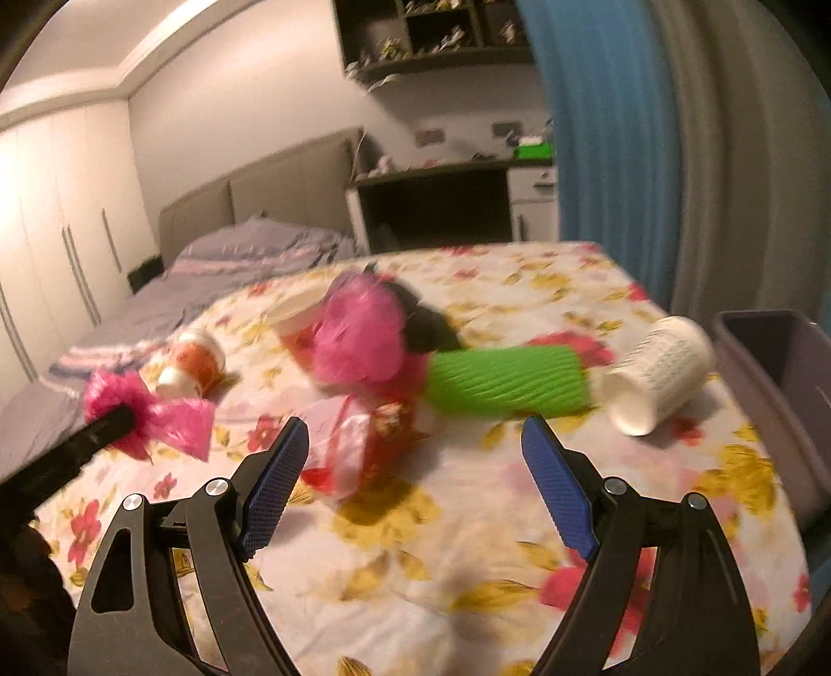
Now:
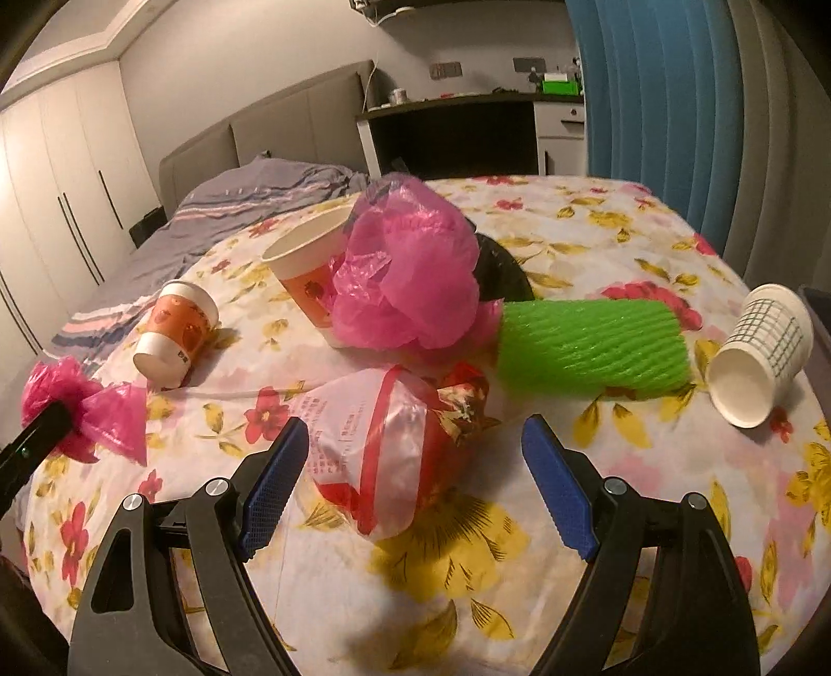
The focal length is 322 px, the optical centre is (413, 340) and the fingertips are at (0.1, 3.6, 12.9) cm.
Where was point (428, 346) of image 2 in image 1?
[374, 379]
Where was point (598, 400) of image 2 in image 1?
[506, 421]
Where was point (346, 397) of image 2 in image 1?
[320, 412]
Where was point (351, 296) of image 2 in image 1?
[325, 347]
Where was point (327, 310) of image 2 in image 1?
[311, 358]
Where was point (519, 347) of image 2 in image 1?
[441, 381]
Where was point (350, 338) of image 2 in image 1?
[325, 374]
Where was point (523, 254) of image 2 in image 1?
[468, 316]
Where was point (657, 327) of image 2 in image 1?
[557, 364]
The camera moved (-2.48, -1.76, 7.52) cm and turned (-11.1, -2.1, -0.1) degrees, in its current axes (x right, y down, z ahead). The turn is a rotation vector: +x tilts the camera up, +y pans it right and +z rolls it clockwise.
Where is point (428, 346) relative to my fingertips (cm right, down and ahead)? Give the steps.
Match in image 1: (374, 379)
Lens distortion: small
Without the rotation = (374, 379) rotated by (11.1, 2.1, 0.1) degrees = (386, 316)
Shift in x = 386 - 428 = -42 px
Pixels from centre = 386 - 413 = -27 px
Depth = (focal length · move right - pixels from centre · move ahead) / shift = (322 · (-2.48) - (-27) · 7.52) / (-42) = (-798.56 - (-203.04)) / (-42) = -595.52 / (-42) = 14.2 cm
Right of the camera = (x - centre x) · depth / focal length = (428 - 413) · 14.2 / 322 = 0.7 cm
Down from the camera = (y - centre y) · depth / focal length = (346 - 340) · 14.2 / 322 = 0.3 cm
From the fingertips = (right, down, depth) - fingertips = (0.7, 0.3, 14.2) - (0.1, 3.6, 12.9) = (0.6, -3.3, 1.3) cm
Is that point where the fingertips would close? no
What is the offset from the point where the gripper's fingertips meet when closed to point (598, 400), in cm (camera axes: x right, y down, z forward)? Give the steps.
Match in image 1: (506, 421)
Lens distortion: too large to triangulate
Estimated depth ≈ 15.1 cm
Right of the camera ≈ 10.0 cm
Down from the camera ≈ 3.2 cm
From the fingertips = (right, down, depth) - fingertips = (10.0, 3.2, 15.1) - (0.1, 3.6, 12.9) = (9.9, -0.4, 2.2) cm
Is that point where the fingertips would close? no
